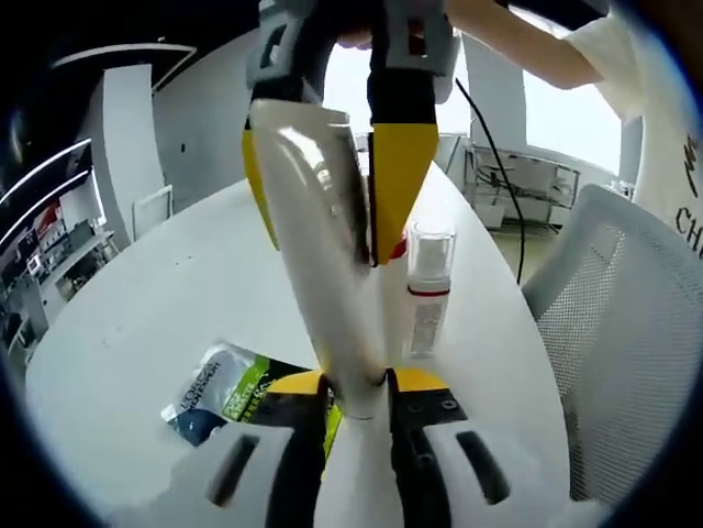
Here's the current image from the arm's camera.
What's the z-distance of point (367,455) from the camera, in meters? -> 0.121 meters.
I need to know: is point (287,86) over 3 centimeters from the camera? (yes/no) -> Yes
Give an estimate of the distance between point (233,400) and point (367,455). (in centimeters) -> Somewhere around 12.1 centimeters.
